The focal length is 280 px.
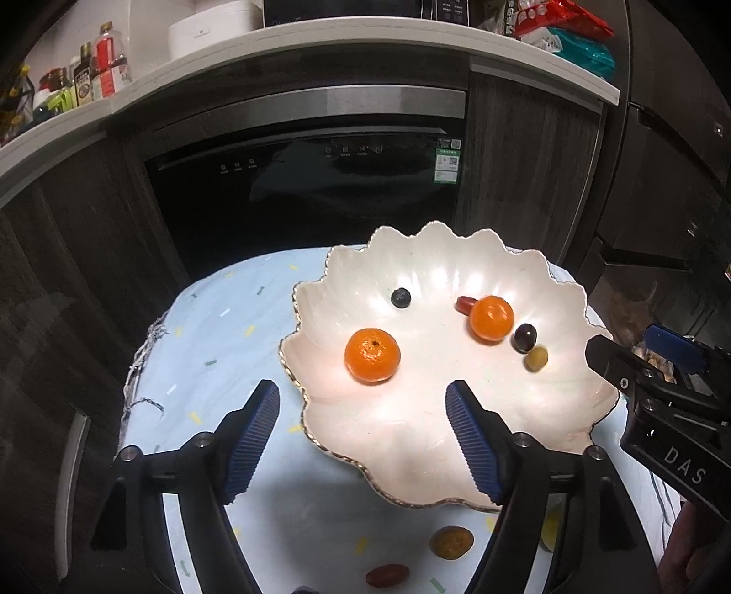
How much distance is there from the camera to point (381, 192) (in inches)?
18.36

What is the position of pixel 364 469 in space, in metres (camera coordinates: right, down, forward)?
(0.002, 0.090, 0.141)

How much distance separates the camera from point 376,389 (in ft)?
0.764

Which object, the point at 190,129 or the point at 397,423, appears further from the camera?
the point at 190,129

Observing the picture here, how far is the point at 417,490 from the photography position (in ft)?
0.443

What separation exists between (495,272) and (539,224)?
358 millimetres

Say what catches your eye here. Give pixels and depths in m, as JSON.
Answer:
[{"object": "red fruit", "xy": [465, 305], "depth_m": 0.279}, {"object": "scalloped white plate", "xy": [439, 274], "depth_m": 0.307}, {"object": "blueberry", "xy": [401, 297], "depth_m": 0.292}]

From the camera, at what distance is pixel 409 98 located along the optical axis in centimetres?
34.0

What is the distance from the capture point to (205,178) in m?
0.413

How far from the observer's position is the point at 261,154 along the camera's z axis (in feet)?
1.307

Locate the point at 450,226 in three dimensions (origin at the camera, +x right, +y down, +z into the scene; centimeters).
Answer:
(17.4, -16.4, 51.9)

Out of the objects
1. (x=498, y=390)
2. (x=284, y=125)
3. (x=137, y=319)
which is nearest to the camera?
(x=498, y=390)

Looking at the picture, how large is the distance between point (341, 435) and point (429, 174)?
435 millimetres

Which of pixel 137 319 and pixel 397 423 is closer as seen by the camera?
pixel 397 423

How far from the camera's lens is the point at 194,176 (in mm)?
406

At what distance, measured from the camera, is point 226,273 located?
1.181ft

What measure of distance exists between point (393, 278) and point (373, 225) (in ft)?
0.824

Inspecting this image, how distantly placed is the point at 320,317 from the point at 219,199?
1.226 feet
